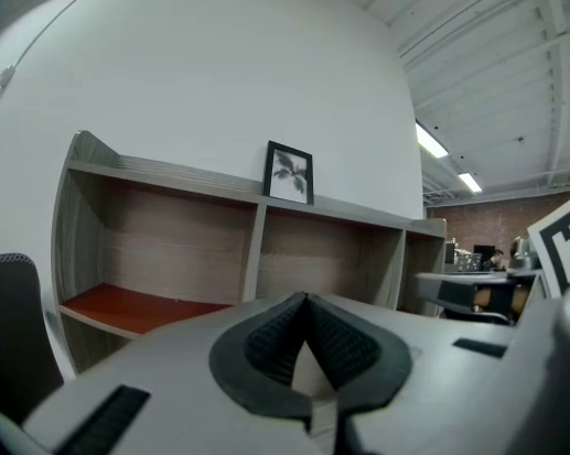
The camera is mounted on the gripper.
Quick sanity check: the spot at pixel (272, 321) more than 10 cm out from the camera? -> no
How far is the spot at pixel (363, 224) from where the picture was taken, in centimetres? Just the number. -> 31.0
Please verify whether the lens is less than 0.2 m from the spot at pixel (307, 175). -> no
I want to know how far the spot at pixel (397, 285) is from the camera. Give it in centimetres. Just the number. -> 30.9
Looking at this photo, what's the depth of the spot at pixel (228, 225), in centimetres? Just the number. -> 33.3
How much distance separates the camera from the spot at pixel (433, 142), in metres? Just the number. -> 1.328
